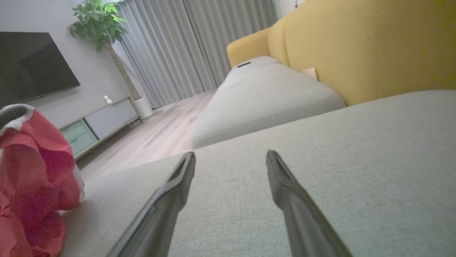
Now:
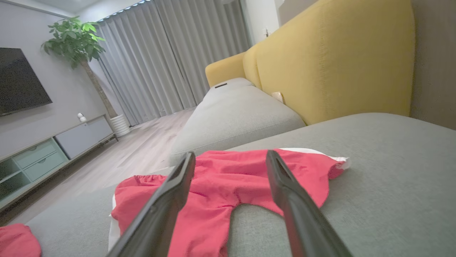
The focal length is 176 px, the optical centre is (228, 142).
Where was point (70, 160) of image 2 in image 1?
[98, 140]
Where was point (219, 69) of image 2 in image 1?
[242, 47]
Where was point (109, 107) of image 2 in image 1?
[133, 90]
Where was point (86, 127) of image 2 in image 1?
[112, 109]
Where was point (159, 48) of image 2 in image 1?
[180, 27]
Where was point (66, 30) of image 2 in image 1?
[89, 12]
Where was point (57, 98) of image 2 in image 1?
[84, 81]
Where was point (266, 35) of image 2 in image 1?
[295, 6]
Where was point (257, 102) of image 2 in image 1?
[287, 80]
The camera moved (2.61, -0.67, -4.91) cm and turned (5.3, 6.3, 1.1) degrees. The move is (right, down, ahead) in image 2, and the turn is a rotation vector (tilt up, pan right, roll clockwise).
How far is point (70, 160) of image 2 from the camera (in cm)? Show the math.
Match in image 1: (98, 140)
Lens distortion: too large to triangulate
Depth ≈ 205.8 cm
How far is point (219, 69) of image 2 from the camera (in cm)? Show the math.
Match in image 1: (242, 47)
Lens distortion: small
Without the rotation = (242, 47) rotated by (-5.3, -6.3, -1.1) degrees = (221, 67)
Disparity in x = 221 - 219 = 2 px, too small to triangulate
Depth ≈ 276.9 cm
